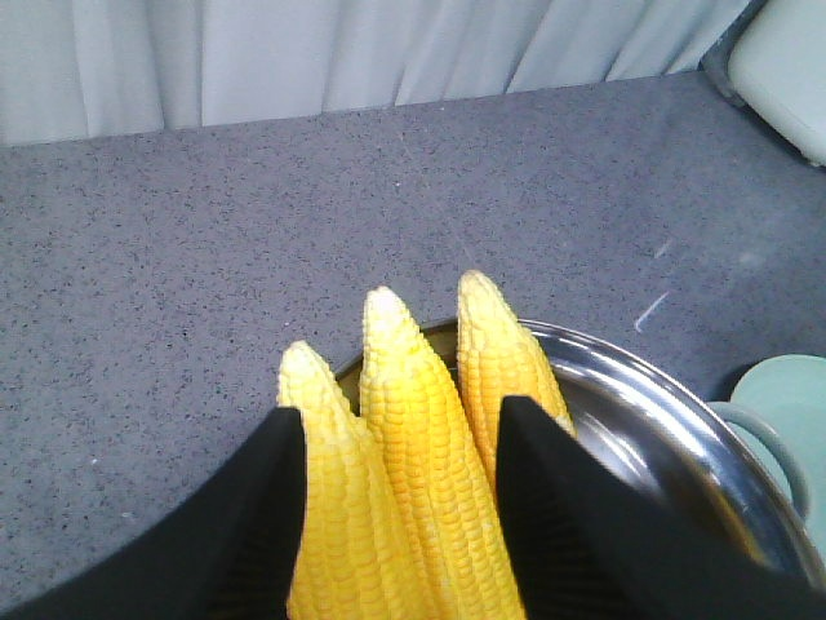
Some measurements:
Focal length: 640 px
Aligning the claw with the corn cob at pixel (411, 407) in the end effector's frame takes 7 millimeters to the right and 63 millimeters down.
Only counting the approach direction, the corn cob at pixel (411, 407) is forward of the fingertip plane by 110 millimeters.
